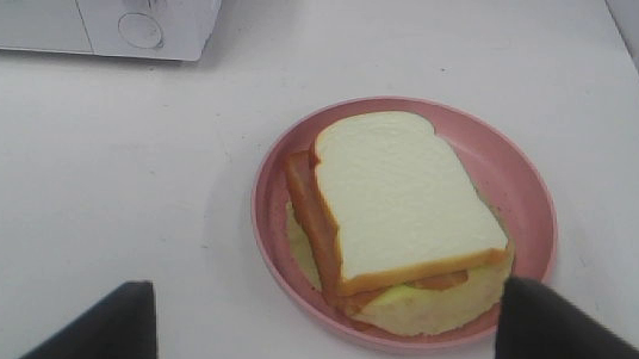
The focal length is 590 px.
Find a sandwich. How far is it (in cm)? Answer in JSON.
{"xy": [411, 255], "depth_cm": 35.7}
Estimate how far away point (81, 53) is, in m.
0.518
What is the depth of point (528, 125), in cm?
50.5
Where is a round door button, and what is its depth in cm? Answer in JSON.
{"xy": [138, 29], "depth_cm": 49.5}
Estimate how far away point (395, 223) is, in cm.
37.1
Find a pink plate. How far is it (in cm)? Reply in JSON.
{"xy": [512, 185], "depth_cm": 44.1}
